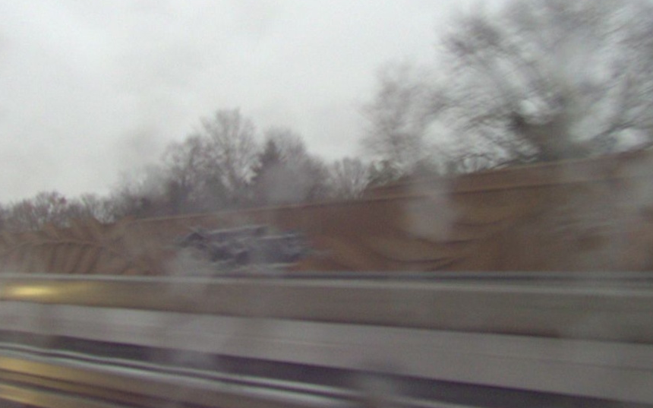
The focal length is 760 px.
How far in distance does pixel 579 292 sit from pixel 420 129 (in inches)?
1230

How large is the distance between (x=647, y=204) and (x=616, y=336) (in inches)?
659

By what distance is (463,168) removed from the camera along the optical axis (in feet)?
135

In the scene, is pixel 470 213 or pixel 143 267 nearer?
pixel 470 213

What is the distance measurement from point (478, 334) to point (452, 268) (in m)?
19.2

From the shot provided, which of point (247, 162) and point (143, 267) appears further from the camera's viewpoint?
point (247, 162)

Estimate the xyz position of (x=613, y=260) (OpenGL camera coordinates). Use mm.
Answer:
(6743, -1352, -18902)

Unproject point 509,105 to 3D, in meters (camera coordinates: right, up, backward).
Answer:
(9.29, 4.89, -40.71)

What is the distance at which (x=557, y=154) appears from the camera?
40.3m

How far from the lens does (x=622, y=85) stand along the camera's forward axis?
41.9 meters

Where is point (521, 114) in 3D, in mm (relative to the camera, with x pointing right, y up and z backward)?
(9910, 4459, -40960)

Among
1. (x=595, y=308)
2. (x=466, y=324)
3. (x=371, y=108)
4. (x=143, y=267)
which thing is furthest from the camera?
(x=371, y=108)

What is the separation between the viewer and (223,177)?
3125 inches

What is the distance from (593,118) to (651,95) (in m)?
9.71

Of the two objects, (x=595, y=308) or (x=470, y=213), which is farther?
(x=470, y=213)

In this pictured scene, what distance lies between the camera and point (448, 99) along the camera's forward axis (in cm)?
4064

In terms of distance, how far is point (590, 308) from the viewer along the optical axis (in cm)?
1692

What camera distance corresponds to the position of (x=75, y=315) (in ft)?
15.3

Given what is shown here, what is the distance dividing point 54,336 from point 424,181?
1197 inches

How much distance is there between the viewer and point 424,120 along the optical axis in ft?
156

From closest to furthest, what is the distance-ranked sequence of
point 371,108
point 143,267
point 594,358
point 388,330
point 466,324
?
1. point 594,358
2. point 466,324
3. point 388,330
4. point 143,267
5. point 371,108

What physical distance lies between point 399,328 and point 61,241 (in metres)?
40.5

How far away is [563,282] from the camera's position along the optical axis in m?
17.3
